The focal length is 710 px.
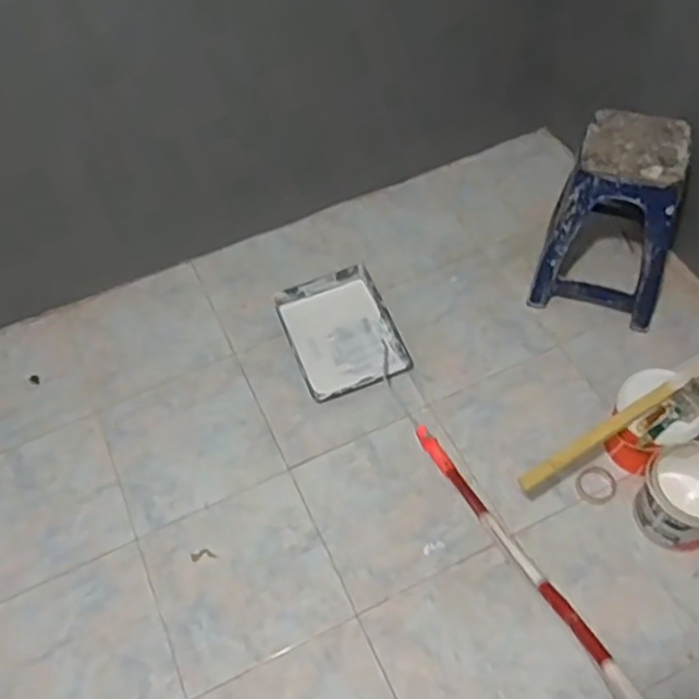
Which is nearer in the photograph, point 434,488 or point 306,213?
point 434,488

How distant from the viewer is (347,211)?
2130mm

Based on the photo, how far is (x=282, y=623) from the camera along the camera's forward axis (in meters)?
1.499

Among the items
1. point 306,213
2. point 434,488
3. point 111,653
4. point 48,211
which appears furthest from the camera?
point 306,213

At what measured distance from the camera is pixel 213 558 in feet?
5.241

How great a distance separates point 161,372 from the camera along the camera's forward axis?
74.04 inches

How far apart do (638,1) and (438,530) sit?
4.417ft

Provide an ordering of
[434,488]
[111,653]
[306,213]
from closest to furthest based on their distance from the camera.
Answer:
[111,653]
[434,488]
[306,213]

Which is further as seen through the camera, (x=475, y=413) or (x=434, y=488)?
(x=475, y=413)

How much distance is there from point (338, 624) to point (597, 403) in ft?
2.682

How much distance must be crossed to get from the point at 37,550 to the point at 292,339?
79.4 centimetres

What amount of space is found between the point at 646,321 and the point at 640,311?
0.099ft

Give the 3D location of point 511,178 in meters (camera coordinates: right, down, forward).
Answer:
(0.494, -0.523, 2.188)

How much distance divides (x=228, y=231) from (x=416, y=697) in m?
1.178

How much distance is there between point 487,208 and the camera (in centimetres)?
224.0

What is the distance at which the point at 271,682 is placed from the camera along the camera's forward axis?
1.432m

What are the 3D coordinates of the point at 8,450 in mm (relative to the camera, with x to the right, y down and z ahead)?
(-848, 250, 1765)

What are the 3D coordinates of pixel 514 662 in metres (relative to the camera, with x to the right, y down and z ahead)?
(0.336, 0.638, 1.432)

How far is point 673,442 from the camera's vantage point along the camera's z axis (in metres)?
1.493

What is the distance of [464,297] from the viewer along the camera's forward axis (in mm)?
2013

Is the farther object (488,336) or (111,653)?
(488,336)

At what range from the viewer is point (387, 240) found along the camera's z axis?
2118 mm

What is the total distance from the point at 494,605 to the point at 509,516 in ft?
0.686
